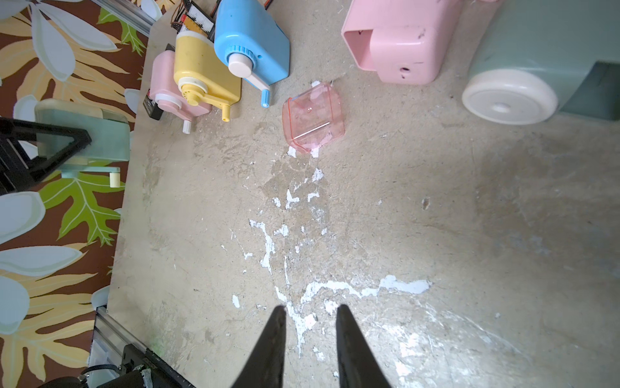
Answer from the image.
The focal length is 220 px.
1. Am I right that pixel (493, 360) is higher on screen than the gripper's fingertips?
Nope.
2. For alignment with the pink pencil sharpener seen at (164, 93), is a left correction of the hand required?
Yep.
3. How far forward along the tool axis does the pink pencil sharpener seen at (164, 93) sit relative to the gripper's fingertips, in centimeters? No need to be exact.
About 29 cm, forward only.
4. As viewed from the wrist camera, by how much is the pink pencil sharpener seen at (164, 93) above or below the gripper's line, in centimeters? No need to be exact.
Jog 7 cm up.
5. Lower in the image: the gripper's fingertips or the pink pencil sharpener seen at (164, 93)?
The gripper's fingertips are lower in the image.
